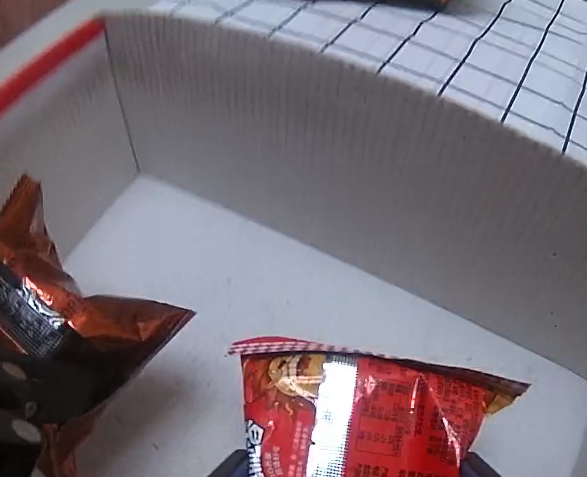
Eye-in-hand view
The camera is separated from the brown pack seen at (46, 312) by 14.6 centimetres.
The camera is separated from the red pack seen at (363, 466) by 12.7 centimetres.
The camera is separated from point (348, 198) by 22.0 centimetres.
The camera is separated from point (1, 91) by 18.3 centimetres.
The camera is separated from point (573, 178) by 15.4 centimetres.
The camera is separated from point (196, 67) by 21.7 centimetres.
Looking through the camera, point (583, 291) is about 17.8 centimetres away.
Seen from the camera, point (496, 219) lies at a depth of 18.4 centimetres.
